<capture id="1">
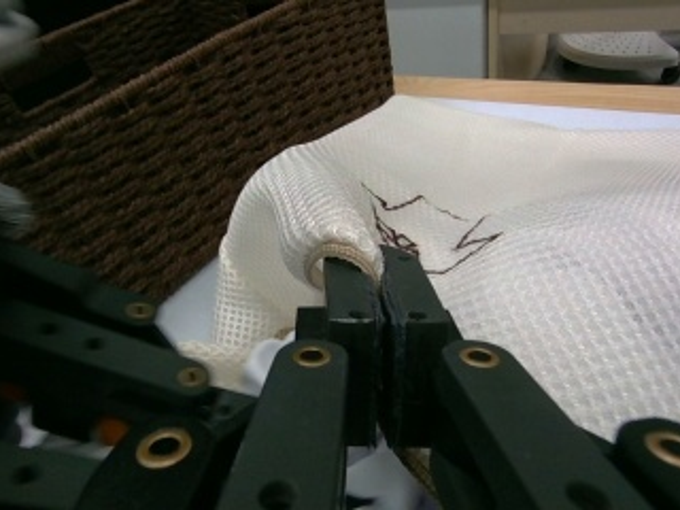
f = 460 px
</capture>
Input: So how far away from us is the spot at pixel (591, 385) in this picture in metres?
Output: 0.108
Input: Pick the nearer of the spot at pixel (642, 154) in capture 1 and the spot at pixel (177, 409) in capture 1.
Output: spot at pixel (177, 409) in capture 1
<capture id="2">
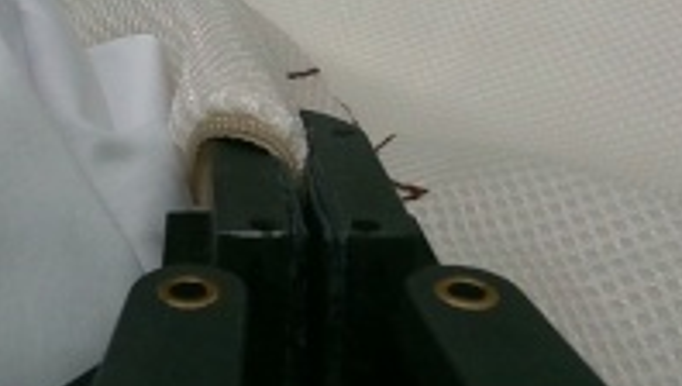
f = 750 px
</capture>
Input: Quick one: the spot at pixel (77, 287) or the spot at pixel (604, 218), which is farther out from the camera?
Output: spot at pixel (604, 218)
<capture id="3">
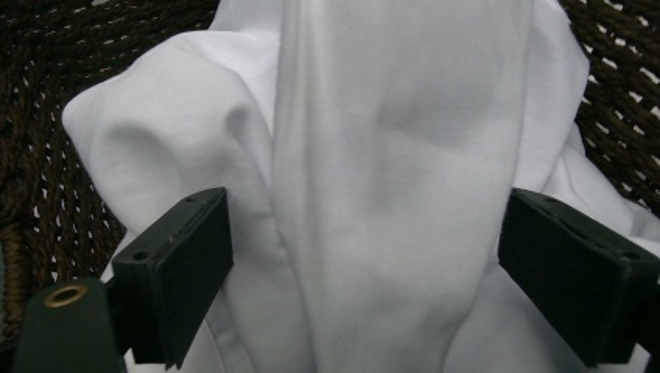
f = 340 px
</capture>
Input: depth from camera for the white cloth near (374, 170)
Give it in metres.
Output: 0.094
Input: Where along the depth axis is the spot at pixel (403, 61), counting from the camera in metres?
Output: 0.087
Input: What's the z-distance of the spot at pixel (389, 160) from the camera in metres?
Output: 0.094
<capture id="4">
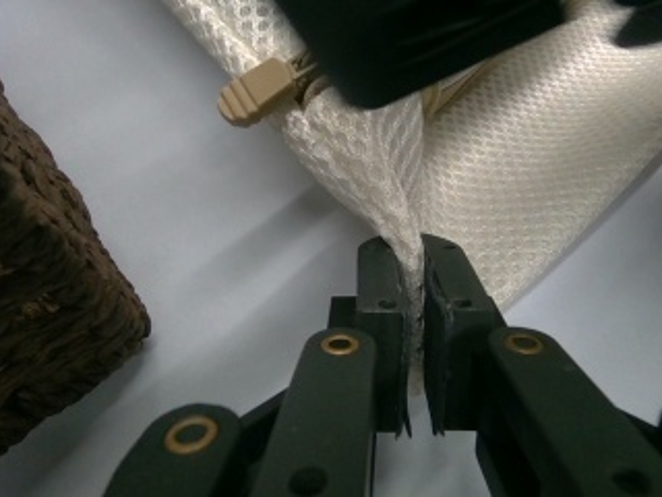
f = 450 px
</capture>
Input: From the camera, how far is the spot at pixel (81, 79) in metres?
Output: 0.145
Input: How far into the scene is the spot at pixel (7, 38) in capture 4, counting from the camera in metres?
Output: 0.153
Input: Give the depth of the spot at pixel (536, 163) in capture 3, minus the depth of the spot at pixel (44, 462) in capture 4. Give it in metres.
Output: 0.034
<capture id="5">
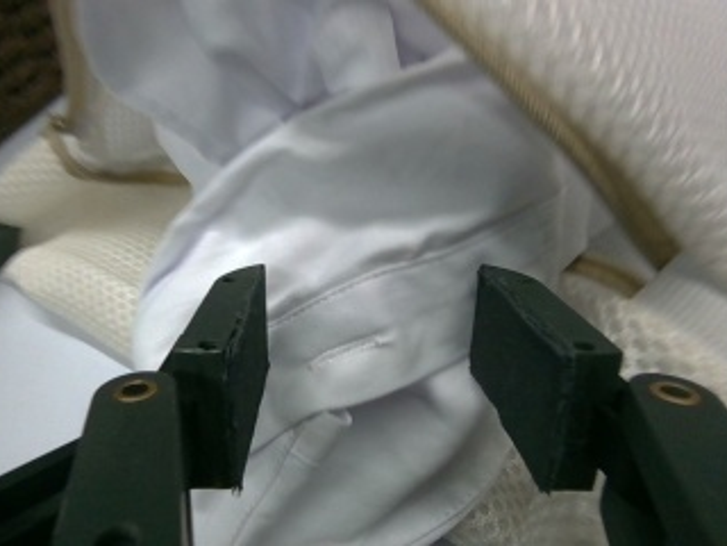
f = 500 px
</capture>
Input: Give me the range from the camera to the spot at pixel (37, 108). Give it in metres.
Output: 0.249
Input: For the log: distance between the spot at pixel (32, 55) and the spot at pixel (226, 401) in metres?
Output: 0.261
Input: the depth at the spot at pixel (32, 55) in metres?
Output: 0.239
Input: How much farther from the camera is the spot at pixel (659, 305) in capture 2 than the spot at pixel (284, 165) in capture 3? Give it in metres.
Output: 0.081
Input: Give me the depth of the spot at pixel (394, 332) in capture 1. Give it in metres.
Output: 0.082
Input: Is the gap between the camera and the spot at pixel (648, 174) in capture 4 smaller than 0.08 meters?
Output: No
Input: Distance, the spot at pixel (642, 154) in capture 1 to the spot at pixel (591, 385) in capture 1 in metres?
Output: 0.229
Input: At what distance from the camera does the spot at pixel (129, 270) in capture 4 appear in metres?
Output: 0.113
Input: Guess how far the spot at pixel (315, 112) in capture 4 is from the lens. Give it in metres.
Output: 0.086
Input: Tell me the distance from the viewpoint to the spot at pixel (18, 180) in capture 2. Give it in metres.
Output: 0.090
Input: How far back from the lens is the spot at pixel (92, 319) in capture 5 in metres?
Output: 0.159
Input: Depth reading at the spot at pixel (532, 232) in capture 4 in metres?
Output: 0.109
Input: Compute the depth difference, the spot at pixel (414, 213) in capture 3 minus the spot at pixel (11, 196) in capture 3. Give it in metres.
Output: -0.052
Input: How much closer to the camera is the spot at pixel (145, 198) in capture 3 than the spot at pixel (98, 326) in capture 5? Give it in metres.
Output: 0.054
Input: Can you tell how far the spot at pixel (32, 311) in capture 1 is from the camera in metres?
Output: 0.099
